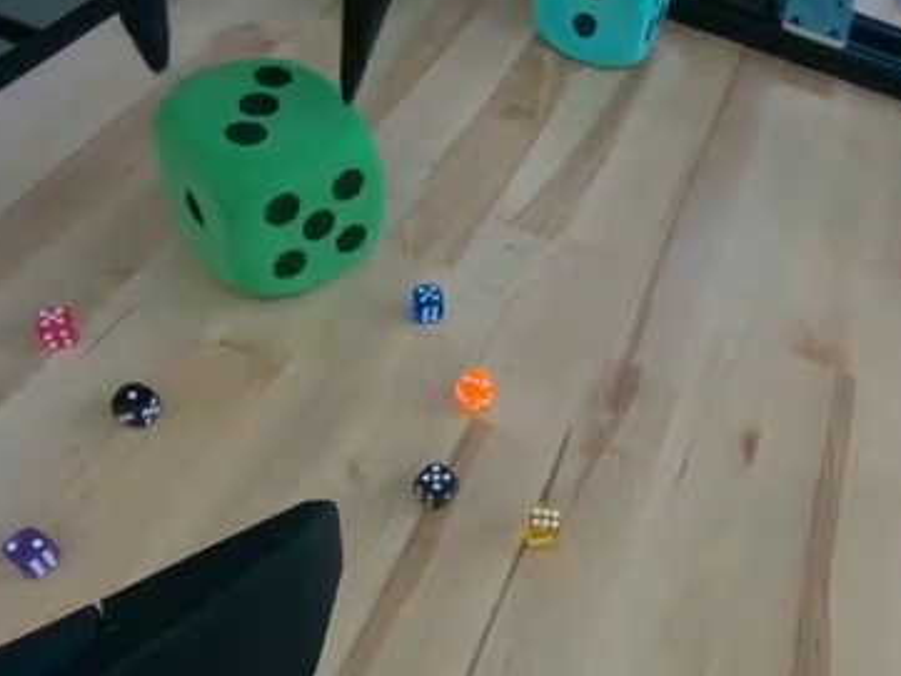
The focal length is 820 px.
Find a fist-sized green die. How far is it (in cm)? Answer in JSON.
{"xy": [265, 143], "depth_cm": 33.9}
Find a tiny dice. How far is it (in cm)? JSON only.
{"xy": [56, 320], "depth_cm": 34.8}
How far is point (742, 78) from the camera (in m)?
0.593
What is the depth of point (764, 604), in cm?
34.4
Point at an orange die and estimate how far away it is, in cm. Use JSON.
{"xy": [475, 385], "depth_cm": 37.0}
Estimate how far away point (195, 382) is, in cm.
35.6
